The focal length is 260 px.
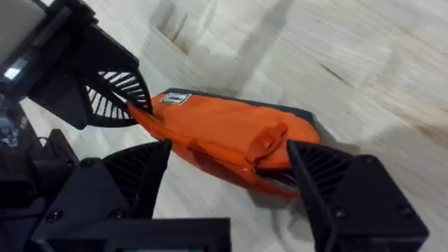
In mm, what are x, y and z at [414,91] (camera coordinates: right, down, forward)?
(168, -27, 229)

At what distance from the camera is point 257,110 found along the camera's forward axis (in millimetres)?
251

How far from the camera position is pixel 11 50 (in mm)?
194

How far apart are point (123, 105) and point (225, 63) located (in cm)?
13.6

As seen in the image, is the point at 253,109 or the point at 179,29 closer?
the point at 253,109

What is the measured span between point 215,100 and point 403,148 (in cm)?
18.5

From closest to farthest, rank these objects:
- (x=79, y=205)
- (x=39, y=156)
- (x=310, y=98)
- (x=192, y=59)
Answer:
(x=79, y=205) → (x=310, y=98) → (x=192, y=59) → (x=39, y=156)

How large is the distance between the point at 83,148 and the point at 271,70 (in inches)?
14.92

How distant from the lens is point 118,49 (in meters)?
0.235

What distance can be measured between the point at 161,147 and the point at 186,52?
0.744 ft

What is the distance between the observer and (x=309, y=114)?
267mm

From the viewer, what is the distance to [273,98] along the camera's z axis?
294 millimetres

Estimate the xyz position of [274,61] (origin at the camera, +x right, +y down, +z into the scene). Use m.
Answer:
(0.055, -0.070, 0.296)

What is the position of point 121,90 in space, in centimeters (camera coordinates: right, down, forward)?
(-10.7, -3.2, 26.0)

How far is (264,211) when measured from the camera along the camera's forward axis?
0.293 metres

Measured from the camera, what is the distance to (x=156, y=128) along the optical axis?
0.250m

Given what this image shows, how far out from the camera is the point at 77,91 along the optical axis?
23.3cm

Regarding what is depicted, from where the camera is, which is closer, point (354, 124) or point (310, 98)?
point (354, 124)

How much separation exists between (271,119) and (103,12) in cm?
40.0

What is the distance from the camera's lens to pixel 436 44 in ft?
0.730

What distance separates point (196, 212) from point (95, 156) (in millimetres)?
231

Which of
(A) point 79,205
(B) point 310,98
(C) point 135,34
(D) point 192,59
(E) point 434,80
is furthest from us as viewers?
(C) point 135,34
